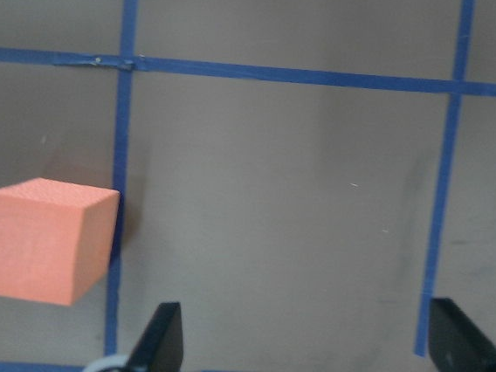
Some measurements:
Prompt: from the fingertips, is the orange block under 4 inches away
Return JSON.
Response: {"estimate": false}

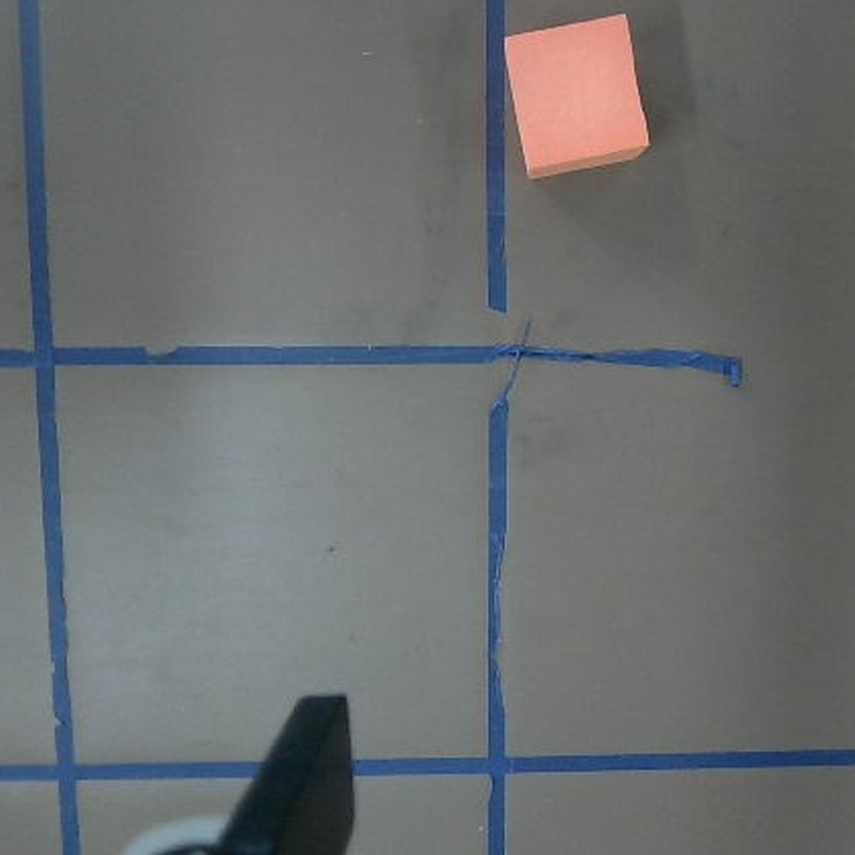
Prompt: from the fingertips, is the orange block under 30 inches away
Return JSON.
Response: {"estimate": true}

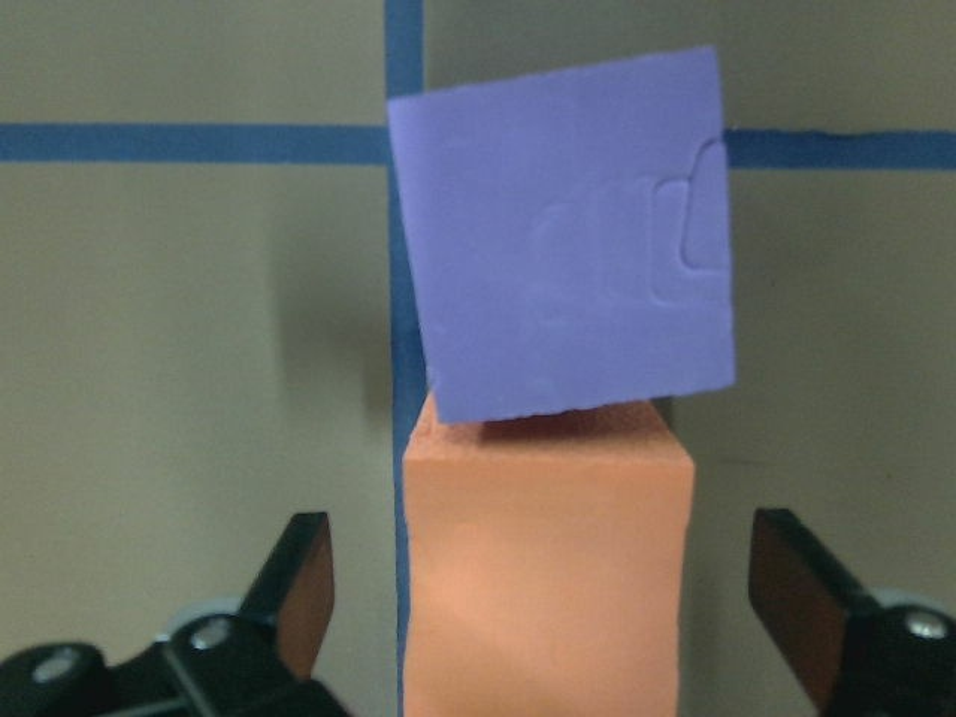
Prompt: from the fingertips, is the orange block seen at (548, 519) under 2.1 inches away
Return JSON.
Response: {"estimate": true}

